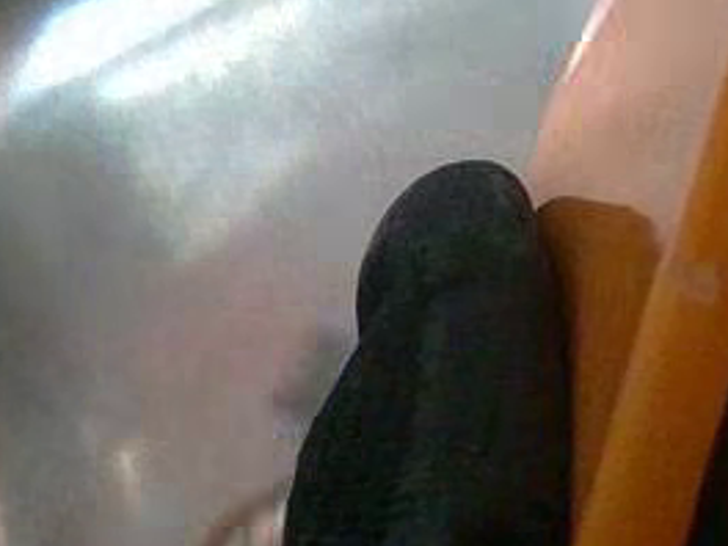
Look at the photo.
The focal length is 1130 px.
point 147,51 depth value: 0.314 meters
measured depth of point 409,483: 0.062 meters
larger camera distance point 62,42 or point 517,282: Point 62,42
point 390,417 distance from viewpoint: 0.067 meters
